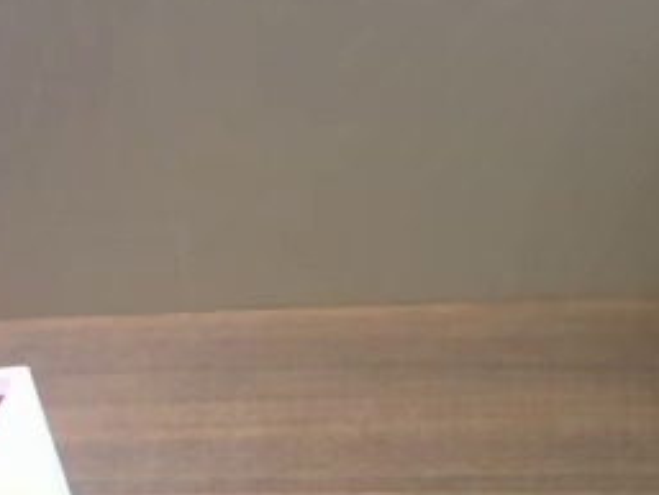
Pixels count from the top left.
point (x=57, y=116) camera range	25.1 in
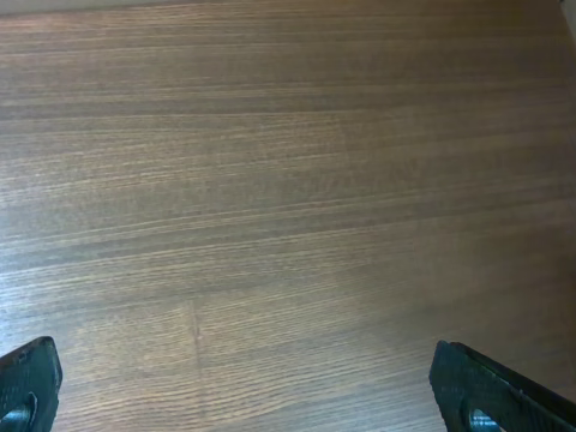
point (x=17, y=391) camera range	2.8 in
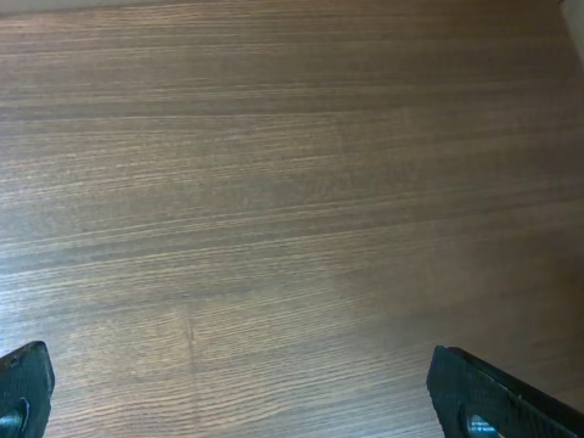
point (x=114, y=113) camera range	13.3 in
